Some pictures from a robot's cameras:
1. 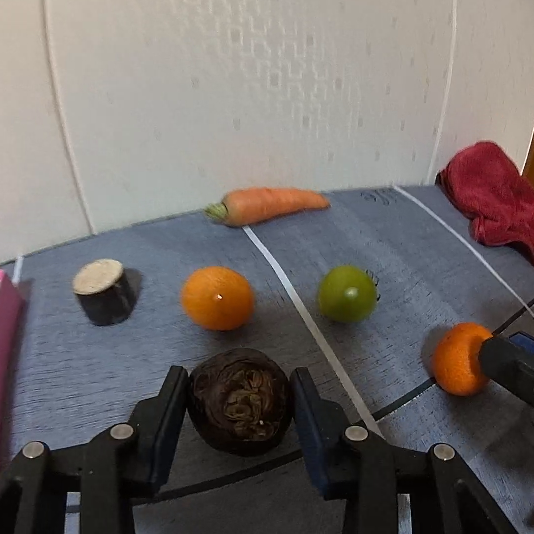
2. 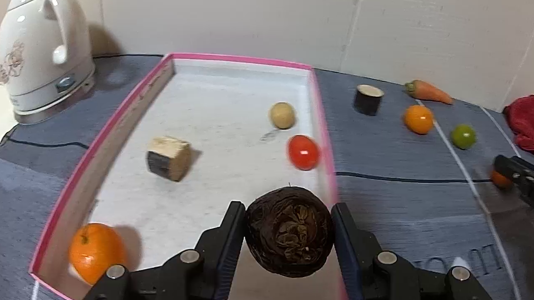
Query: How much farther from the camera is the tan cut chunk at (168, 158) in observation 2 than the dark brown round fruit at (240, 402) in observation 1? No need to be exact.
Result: 68 millimeters
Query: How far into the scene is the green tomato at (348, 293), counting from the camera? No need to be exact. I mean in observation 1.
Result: 152 millimeters
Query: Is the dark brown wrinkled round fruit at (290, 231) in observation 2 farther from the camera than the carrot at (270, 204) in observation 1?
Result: no
